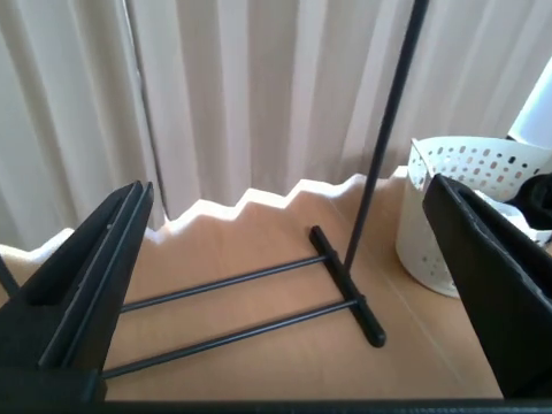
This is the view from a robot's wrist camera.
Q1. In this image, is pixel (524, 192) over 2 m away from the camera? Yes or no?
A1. No.

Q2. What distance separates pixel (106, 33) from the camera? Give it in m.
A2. 0.783 m.

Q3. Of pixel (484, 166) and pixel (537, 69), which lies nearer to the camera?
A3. Pixel (484, 166).

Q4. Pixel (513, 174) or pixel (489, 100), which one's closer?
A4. Pixel (513, 174).

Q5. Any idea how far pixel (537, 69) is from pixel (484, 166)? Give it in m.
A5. 0.528 m.

